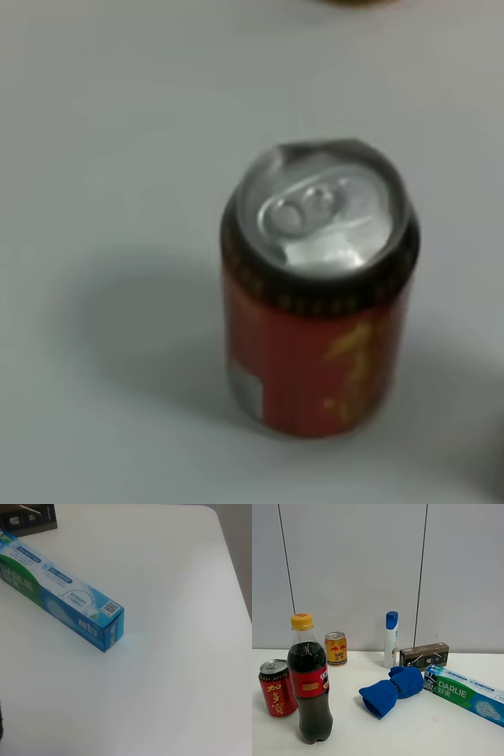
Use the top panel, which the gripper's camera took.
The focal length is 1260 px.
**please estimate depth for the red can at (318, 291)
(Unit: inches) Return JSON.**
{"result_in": 14.8}

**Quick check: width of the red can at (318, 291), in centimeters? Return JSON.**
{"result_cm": 5.7}

